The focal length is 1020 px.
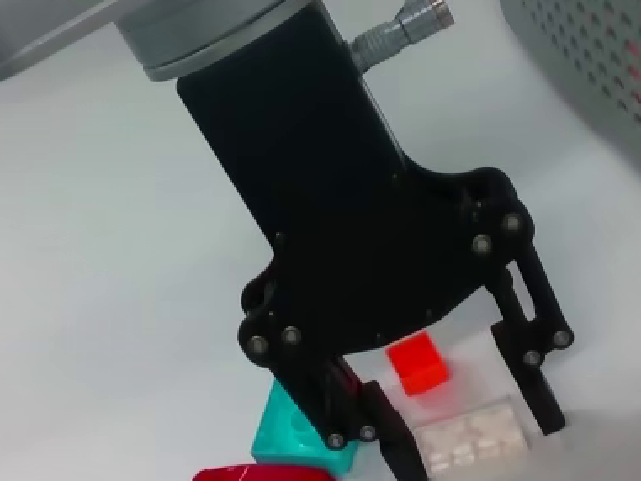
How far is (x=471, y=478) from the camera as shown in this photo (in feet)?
1.03

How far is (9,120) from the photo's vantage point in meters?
0.56

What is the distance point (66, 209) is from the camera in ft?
1.58

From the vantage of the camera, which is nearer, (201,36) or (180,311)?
(201,36)

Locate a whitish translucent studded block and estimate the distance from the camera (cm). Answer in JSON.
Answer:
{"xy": [470, 438], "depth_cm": 32.4}

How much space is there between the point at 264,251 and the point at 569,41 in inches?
5.63

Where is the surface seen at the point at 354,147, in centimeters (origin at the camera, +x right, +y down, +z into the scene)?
(0.8, -2.2, 24.3)

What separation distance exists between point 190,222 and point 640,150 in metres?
0.19

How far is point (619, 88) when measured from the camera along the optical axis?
346 mm

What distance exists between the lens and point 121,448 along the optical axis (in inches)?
14.49

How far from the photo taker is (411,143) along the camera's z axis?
1.417 feet

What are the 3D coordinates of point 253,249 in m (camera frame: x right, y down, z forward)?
(-0.028, 0.004, 0.418)

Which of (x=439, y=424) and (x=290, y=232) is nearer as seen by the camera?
(x=290, y=232)

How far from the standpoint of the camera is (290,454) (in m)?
0.33

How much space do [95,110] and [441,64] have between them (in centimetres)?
19.0

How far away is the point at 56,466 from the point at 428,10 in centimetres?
22.0

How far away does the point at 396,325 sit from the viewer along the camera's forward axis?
264 millimetres

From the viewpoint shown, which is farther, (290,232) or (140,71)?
(140,71)

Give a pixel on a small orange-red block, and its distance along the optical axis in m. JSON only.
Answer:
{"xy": [416, 362], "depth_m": 0.337}
